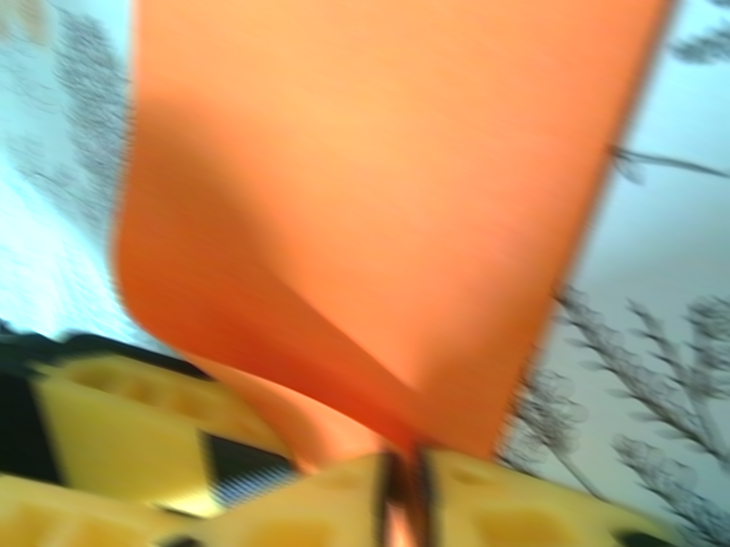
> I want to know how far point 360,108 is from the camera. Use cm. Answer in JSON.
{"estimate_cm": 7.9}
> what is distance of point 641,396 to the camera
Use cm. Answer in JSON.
{"estimate_cm": 6.0}
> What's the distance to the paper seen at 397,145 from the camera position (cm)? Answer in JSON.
{"estimate_cm": 7.6}
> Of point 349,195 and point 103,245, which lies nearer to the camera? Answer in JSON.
{"estimate": "point 349,195"}
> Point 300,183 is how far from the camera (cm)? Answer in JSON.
{"estimate_cm": 9.4}
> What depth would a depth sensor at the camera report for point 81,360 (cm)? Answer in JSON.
{"estimate_cm": 13.8}
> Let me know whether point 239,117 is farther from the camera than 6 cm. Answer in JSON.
{"estimate": true}
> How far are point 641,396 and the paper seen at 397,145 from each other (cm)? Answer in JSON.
{"estimate_cm": 4.5}
